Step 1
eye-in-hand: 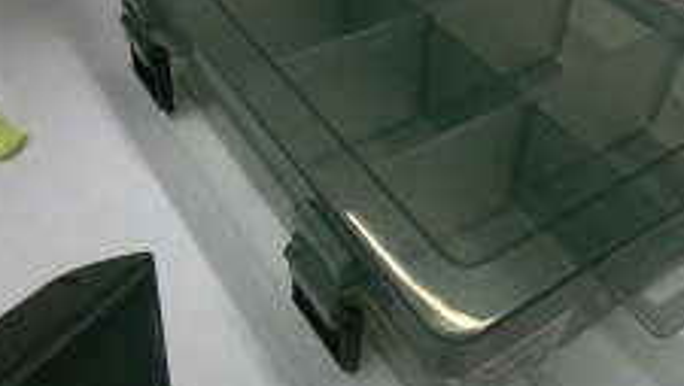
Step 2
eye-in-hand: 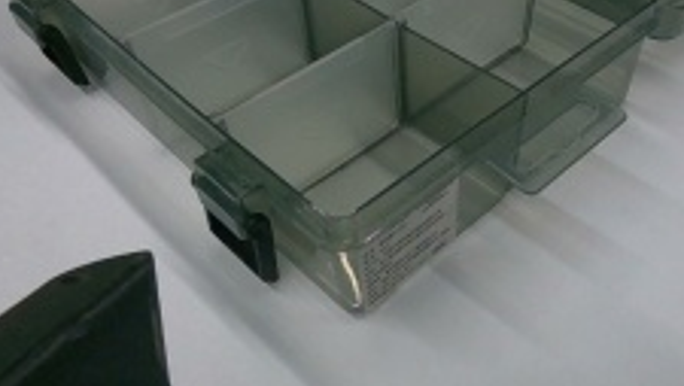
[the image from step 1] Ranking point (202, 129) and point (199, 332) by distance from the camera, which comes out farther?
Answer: point (202, 129)
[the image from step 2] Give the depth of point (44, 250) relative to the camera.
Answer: 8in
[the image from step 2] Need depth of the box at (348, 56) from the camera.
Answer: 8in
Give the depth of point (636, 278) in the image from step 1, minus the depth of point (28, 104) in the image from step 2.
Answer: -4in
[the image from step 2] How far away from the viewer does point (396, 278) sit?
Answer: 7in
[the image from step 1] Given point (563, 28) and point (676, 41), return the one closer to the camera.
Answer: point (676, 41)
